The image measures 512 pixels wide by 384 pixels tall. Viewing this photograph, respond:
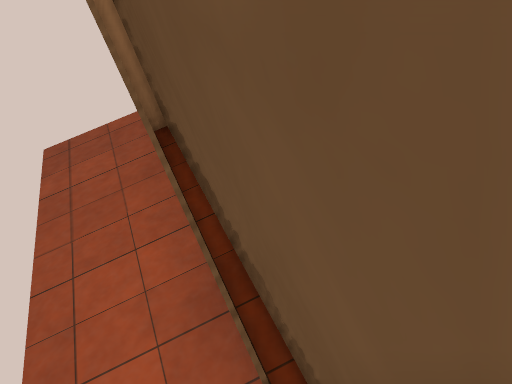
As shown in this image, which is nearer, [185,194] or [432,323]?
[432,323]

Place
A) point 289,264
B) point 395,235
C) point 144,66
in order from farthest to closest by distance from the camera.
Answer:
point 144,66
point 289,264
point 395,235

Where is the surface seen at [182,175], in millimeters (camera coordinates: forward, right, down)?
(2497, -409, -92)

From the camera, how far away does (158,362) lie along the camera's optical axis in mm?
1525

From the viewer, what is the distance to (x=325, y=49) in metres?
0.238

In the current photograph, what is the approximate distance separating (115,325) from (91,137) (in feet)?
6.415

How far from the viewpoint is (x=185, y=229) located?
208.8cm

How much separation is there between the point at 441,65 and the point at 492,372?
154mm

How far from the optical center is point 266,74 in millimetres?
359

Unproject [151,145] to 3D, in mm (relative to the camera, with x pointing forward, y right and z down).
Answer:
(2918, -679, -302)

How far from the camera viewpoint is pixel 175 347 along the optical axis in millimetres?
1556

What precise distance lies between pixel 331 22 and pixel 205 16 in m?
0.292

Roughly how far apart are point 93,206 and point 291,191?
2.245 meters

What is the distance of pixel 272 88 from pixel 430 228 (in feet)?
0.623

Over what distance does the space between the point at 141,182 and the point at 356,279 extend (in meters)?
2.314

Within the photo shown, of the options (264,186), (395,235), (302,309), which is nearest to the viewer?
(395,235)

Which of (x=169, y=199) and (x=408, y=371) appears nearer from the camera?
(x=408, y=371)

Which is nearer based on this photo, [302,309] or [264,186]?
[264,186]

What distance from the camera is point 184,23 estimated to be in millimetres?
620

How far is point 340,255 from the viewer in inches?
15.13

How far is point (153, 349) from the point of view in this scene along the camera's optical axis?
5.170 ft

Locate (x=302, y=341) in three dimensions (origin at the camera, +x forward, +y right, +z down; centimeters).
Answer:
(95.5, 9.9, 31.8)

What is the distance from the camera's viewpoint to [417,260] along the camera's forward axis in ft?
0.800
